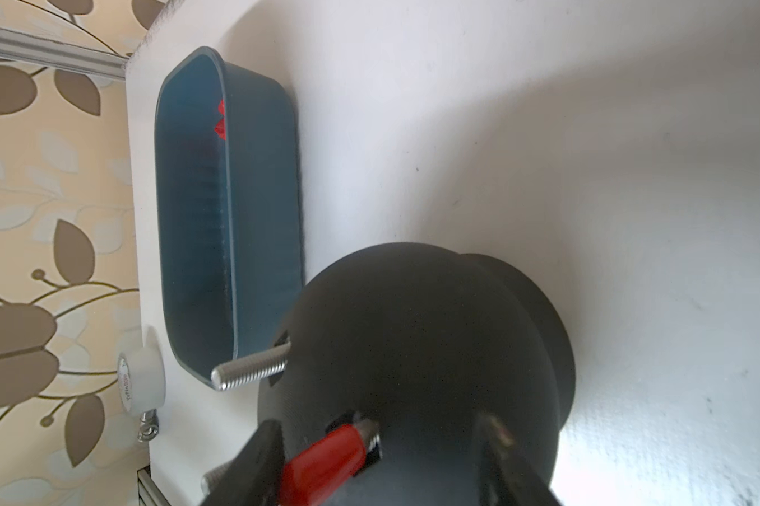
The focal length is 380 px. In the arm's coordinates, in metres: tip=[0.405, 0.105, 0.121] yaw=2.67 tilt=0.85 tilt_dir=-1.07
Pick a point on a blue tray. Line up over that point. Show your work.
Blue tray: at (243, 168)
Spot straight below the gripper: (421, 414)
Offset right in the picture ≈ -0.194 m
Offset up in the picture ≈ 0.086 m
Picture right, in the arm's axes = (cos(yaw), sin(yaw)) = (cos(2.67), sin(2.67)) = (-0.891, 0.454)
Picture up, in the arm's axes = (-sin(yaw), cos(yaw)) = (-0.454, -0.891)
Move = offset right × picture right + offset up × picture up = -0.194 × (-0.891, 0.454) + 0.086 × (-0.454, -0.891) = (0.134, -0.165) m
New position = tip + move = (0.405, 0.105) + (0.134, -0.165) = (0.539, -0.060) m
Length of the move = √(0.134² + (-0.165)²) = 0.213 m
Lined up before the move (within 0.02 m)? 0.213 ≥ 0.02, so no
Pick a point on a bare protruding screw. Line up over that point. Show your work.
Bare protruding screw: at (262, 364)
Spot straight below the gripper: (421, 414)
Offset right in the picture ≈ -0.053 m
Offset up in the picture ≈ 0.005 m
Picture right, in the arm's axes = (cos(yaw), sin(yaw)) = (cos(2.67), sin(2.67)) = (-0.891, 0.454)
Picture up, in the arm's axes = (-sin(yaw), cos(yaw)) = (-0.454, -0.891)
Move = offset right × picture right + offset up × picture up = -0.053 × (-0.891, 0.454) + 0.005 × (-0.454, -0.891) = (0.045, -0.029) m
New position = tip + move = (0.405, 0.105) + (0.045, -0.029) = (0.450, 0.076) m
Length of the move = √(0.045² + (-0.029)²) = 0.054 m
Lined up before the move (within 0.02 m)? 0.054 ≥ 0.02, so no
